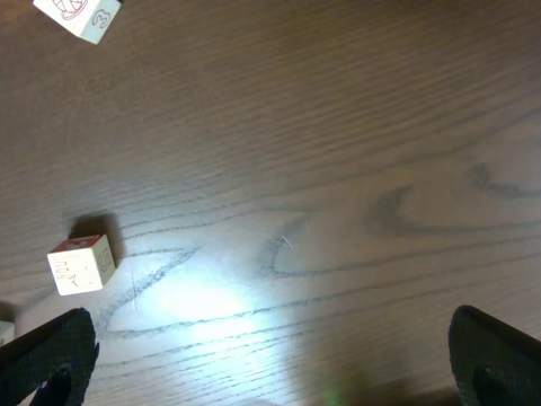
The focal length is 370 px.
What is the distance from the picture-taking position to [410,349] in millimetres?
303

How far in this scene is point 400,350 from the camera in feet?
0.99

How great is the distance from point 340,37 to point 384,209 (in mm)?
124

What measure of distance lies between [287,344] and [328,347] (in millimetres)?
34

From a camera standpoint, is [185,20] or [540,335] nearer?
[185,20]

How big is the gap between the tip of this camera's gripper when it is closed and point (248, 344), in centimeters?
21.4

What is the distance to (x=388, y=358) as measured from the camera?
0.996 ft

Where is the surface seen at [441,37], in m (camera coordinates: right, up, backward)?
(0.115, 0.112, -0.246)

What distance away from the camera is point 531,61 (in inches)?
9.98

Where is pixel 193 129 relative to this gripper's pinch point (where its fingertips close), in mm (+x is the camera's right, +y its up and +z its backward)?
(-52, 85, -156)

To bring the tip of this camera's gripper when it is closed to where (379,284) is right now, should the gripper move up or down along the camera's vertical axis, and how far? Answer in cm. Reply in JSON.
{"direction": "down", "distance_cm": 3.0}

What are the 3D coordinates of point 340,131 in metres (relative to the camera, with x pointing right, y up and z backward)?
(0.049, 0.050, -0.257)

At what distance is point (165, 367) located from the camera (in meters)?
0.29

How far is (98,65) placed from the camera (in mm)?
237

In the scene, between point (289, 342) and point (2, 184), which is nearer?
point (2, 184)

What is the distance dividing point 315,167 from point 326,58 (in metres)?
0.07

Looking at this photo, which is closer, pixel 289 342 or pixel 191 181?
pixel 191 181

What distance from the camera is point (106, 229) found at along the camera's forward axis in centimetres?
26.4

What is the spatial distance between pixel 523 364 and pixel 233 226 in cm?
21.6

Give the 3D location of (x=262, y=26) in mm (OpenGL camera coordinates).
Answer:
(-6, 115, -238)

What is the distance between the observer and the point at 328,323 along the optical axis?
29.3 centimetres

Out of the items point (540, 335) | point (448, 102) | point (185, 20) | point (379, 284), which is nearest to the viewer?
point (185, 20)

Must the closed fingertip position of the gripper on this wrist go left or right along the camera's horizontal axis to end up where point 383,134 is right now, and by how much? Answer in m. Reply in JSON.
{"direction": "right", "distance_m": 0.082}

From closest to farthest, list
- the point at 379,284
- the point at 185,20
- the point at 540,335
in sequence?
the point at 185,20
the point at 379,284
the point at 540,335

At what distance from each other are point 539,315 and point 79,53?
40.1cm

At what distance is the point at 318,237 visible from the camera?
27.5 centimetres

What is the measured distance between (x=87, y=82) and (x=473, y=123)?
0.27m
